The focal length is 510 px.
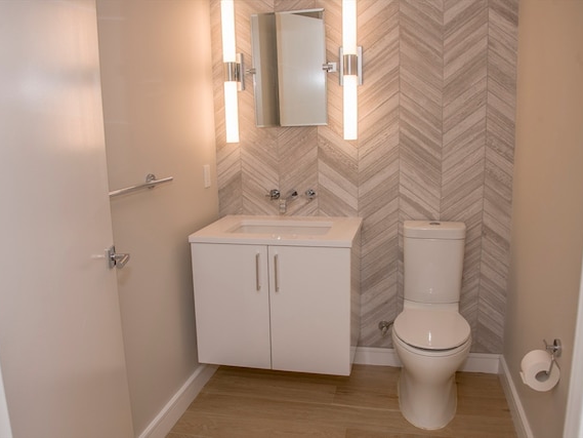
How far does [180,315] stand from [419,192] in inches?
56.5

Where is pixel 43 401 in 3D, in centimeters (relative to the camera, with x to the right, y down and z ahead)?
(-62, 46, 126)

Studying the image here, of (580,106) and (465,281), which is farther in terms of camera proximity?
(465,281)

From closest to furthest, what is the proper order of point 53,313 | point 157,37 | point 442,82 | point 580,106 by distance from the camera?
point 53,313, point 580,106, point 157,37, point 442,82

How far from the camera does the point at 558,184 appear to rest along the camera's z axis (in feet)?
6.06

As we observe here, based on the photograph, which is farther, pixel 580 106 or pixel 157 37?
pixel 157 37

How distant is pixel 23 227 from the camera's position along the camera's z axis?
1.19 m

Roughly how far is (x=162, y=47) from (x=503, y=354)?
7.84ft

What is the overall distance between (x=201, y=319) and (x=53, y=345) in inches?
51.9

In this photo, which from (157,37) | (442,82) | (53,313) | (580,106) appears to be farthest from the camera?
(442,82)

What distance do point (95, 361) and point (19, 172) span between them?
24.6 inches

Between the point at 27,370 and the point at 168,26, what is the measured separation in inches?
67.6

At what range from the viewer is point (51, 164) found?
1302mm

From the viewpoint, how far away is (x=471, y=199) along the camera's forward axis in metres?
2.74

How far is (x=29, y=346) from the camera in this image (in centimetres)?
120

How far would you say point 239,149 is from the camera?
296 centimetres

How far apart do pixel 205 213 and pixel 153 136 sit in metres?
0.72

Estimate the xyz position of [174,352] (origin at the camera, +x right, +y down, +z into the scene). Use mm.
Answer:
(-577, 657, 2490)

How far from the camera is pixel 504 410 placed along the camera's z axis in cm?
249

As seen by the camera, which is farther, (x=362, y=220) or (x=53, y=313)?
(x=362, y=220)

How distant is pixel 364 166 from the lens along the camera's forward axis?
282 cm

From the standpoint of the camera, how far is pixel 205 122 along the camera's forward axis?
2.81 metres

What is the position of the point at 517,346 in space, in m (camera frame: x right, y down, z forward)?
(1.09, 0.61, 2.46)
